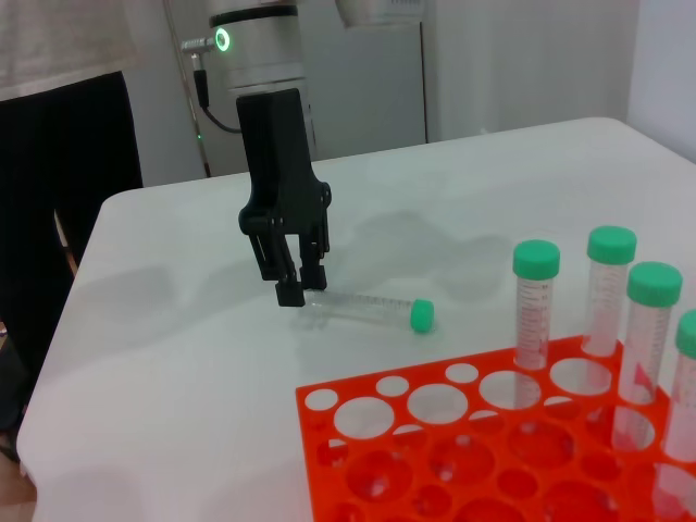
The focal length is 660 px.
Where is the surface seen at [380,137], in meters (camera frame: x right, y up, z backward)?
(0.069, 0.348, -1.827)

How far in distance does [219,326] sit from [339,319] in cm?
9.0

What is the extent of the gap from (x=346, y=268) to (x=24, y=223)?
3.347ft

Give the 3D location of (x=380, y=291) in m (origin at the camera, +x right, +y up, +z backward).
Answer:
(0.020, -0.023, -0.518)

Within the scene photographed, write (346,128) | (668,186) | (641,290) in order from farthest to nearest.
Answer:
(346,128) > (668,186) > (641,290)

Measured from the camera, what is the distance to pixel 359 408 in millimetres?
398

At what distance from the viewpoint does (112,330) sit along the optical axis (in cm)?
49.8

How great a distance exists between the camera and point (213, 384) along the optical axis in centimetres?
43.6

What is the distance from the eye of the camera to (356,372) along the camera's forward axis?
0.437 metres

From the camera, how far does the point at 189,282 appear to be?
0.549 m

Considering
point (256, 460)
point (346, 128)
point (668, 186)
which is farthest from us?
point (346, 128)

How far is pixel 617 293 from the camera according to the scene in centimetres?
30.8

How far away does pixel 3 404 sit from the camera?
1.486 m

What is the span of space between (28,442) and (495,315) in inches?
12.49

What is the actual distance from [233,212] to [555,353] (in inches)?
16.06

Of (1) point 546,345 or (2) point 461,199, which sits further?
(2) point 461,199

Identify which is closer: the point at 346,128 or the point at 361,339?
the point at 361,339

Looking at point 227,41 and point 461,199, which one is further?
point 461,199

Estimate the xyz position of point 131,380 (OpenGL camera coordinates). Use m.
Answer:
(-0.151, -0.079, -0.445)

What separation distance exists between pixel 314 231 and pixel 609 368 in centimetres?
22.3

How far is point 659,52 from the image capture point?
71.8 centimetres

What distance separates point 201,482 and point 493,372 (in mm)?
172

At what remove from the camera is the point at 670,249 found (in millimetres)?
543
